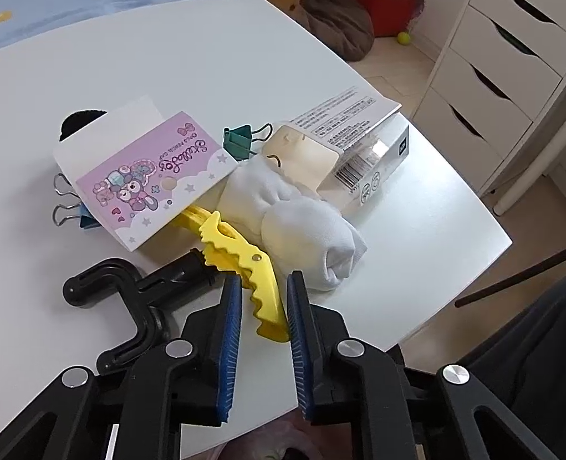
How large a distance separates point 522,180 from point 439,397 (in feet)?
3.263

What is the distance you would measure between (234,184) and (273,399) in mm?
95

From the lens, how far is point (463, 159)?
91.6 cm

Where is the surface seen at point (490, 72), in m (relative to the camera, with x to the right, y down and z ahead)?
(0.558, -0.398, 0.709)

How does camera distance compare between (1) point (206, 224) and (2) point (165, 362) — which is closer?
(2) point (165, 362)

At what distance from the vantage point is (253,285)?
11.9 cm

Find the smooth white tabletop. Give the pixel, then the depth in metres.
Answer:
(205, 46), 0.259 metres

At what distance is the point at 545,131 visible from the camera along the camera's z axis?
0.700 m

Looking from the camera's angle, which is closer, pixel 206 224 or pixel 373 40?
pixel 206 224

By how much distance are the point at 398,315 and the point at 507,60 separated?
84.6 cm

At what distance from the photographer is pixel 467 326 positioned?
72.0 centimetres

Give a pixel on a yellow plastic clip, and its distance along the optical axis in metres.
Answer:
(246, 267), 0.122 metres

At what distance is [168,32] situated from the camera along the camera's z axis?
26.5 cm

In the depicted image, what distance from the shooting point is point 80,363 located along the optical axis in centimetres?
12.1

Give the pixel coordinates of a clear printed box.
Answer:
(349, 151)

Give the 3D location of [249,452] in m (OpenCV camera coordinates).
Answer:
(-0.049, 0.366, 0.472)

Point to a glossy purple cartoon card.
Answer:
[156, 174]

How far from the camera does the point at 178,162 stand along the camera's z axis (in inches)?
5.67

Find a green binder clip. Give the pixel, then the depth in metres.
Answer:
(240, 141), 0.175 metres

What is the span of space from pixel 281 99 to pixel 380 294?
0.151 m

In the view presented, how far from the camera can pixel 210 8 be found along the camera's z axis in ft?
0.996

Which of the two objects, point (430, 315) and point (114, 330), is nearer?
point (114, 330)
